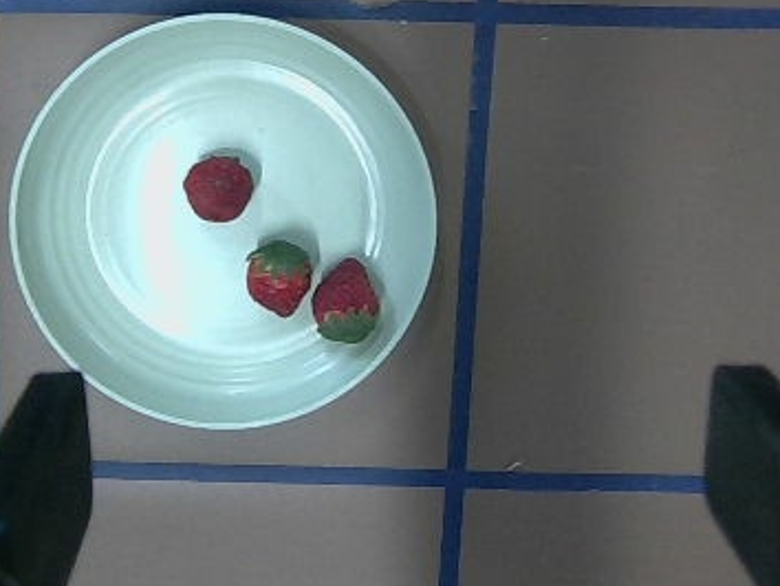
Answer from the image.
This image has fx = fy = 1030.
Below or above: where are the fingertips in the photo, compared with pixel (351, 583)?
above
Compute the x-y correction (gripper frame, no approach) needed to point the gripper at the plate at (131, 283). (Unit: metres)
left: 0.111m, down: 0.098m
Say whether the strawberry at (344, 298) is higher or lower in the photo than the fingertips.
higher
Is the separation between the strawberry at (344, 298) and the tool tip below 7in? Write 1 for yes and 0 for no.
0
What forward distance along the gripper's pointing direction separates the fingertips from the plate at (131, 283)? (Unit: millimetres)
approximately 322mm
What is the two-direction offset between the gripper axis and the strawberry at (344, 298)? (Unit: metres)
left: 0.008m, down: 0.097m
